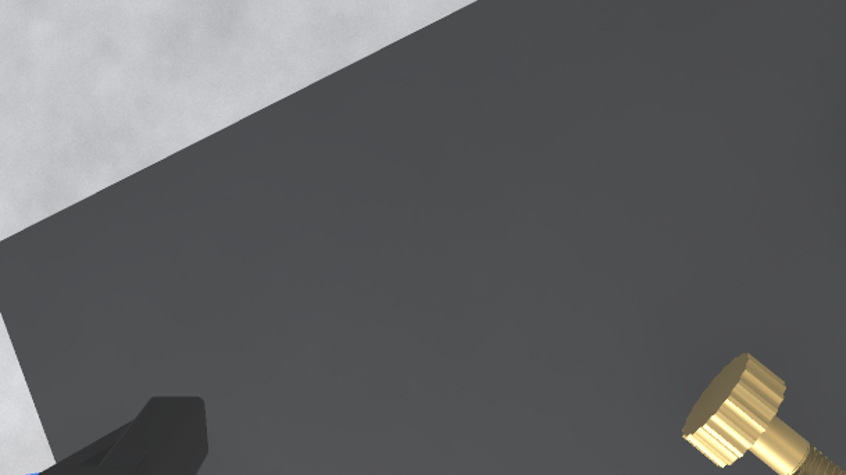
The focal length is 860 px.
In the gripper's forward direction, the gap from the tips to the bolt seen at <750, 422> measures 16 cm.
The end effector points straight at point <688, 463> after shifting 7 cm to the right and 13 cm down.
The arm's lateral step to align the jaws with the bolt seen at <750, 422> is 8 cm to the right.
